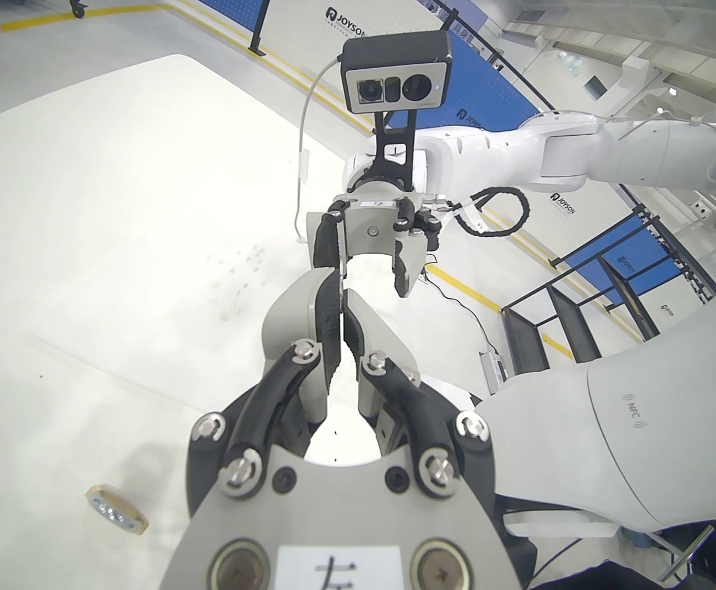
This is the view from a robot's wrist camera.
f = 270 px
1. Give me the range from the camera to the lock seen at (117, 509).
Roughly 0.149 m
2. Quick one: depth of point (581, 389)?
Roughly 0.347 m
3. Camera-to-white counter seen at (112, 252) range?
Roughly 0.264 m
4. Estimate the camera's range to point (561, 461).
Roughly 0.318 m
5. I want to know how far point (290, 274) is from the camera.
Roughly 0.379 m
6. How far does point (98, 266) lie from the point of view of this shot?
Roughly 0.250 m
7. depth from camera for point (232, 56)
Roughly 2.132 m
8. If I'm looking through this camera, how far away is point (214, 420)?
Roughly 0.067 m
